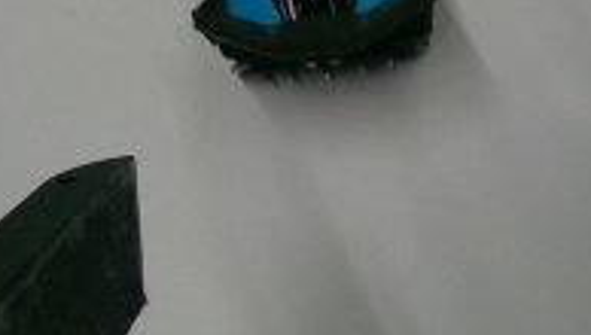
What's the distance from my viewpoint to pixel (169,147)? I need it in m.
0.205 m.
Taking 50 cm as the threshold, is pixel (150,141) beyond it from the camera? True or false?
False.
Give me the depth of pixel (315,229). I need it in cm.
18.4 cm.
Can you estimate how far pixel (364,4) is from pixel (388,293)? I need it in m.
0.078 m.
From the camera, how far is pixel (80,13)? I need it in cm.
24.0 cm.
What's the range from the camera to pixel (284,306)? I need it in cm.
17.5 cm.
